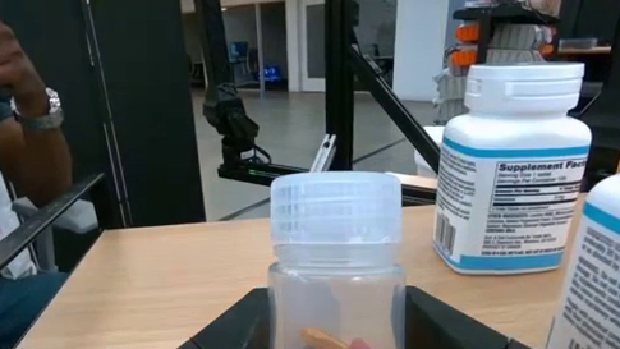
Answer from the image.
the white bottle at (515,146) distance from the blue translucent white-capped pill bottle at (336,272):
104 mm
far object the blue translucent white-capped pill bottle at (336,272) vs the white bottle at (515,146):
The white bottle
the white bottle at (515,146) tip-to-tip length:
80 mm
